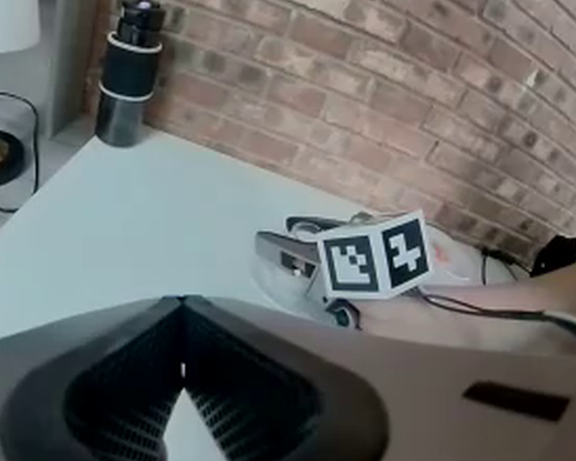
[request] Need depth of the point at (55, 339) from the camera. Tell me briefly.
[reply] It's roughly 2.3 inches from the lens.
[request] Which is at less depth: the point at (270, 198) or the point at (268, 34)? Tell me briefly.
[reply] The point at (268, 34) is in front.
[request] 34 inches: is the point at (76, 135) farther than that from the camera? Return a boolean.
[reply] False
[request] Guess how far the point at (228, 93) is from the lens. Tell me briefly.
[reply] 21.7 inches or so.
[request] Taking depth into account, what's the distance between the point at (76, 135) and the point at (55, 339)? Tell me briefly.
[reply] It's about 22.6 inches.
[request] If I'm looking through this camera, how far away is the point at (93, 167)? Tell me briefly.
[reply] Roughly 16.8 inches.
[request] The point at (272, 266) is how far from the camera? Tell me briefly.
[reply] 18.6 inches, roughly.
